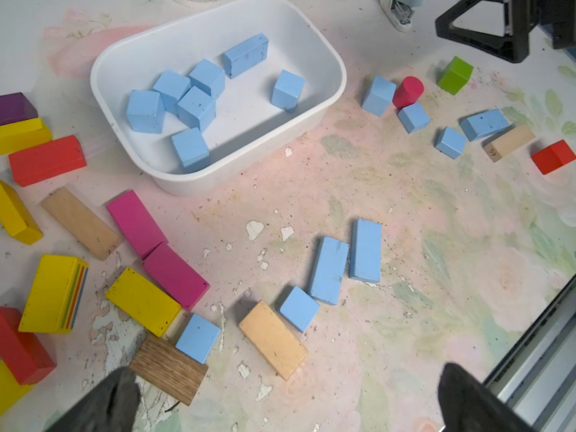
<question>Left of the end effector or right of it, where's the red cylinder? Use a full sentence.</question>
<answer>With the gripper as reference, the red cylinder sits to the right.</answer>
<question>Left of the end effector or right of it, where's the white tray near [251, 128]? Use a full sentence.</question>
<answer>With the gripper as reference, the white tray sits to the left.</answer>
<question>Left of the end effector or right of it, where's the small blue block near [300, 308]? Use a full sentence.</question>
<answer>With the gripper as reference, the small blue block near [300, 308] sits to the right.</answer>
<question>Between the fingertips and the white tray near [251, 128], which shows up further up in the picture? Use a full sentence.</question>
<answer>The white tray near [251, 128] is further up in the picture.</answer>
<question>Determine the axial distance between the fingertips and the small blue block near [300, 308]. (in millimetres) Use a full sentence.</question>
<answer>Counting only the direction the gripper points, the small blue block near [300, 308] is ahead of the jaw tips by 153 mm.</answer>
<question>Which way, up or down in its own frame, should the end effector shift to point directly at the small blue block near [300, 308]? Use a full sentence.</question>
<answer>To aim directly at the small blue block near [300, 308], the end effector must shift, in its own frame, down.</answer>
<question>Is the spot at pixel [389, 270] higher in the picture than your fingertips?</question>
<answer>Yes.</answer>
